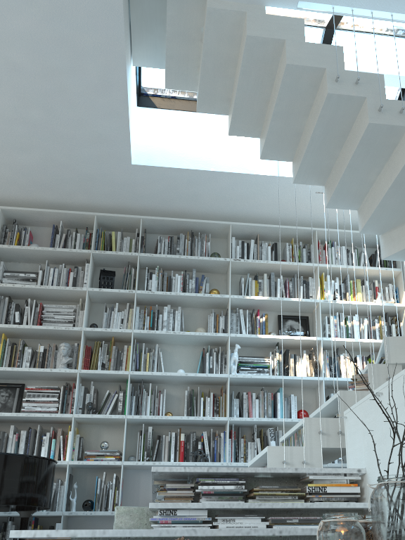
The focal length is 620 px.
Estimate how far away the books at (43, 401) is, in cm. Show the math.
Edge pixels: (22, 400), (58, 401)
Actual size ≈ 30.3 cm
Size in the image = √((58 − 22)² + (401 − 400)²) = 36 px
Depth = focal length × actual size ÷ size in the image = 620 × 30.3 ÷ 36 = 521.8 cm
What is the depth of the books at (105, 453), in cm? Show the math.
Edge pixels: (84, 453), (121, 453)
Actual size ≈ 30.1 cm
Size in the image = 121 − 84 = 37 px
Depth = focal length × actual size ÷ size in the image = 620 × 30.1 ÷ 37 = 504.4 cm
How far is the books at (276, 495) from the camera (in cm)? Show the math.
Edge pixels: (247, 496), (305, 494)
Actual size ≈ 29.9 cm
Size in the image = √((305 − 247)² + (496 − 494)²) = 58 px
Depth = focal length × actual size ÷ size in the image = 620 × 29.9 ÷ 58 = 319.6 cm
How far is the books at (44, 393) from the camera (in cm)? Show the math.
Edge pixels: (24, 391), (60, 392)
Actual size ≈ 30.4 cm
Size in the image = √((60 − 24)² + (392 − 391)²) = 36 px
Depth = focal length × actual size ÷ size in the image = 620 × 30.4 ÷ 36 = 523.6 cm
